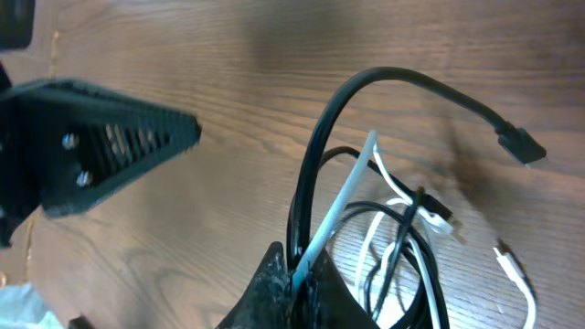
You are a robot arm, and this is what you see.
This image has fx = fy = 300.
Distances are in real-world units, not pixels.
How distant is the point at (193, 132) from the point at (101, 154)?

The distance is about 5.0 centimetres.

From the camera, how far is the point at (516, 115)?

20.7 centimetres.

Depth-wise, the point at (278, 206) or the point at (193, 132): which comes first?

The point at (193, 132) is nearer.

